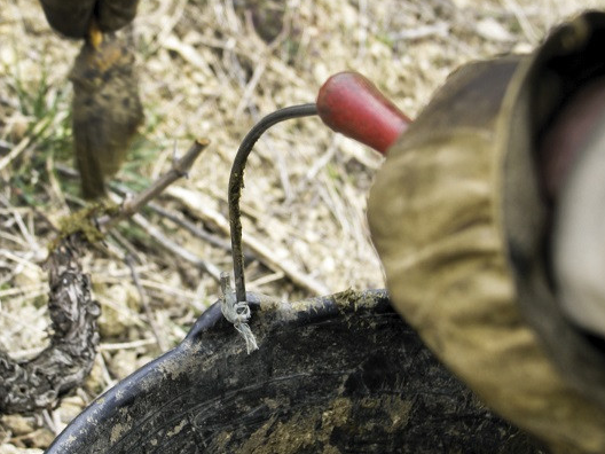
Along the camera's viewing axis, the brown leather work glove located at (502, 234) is 47.3 centimetres out.
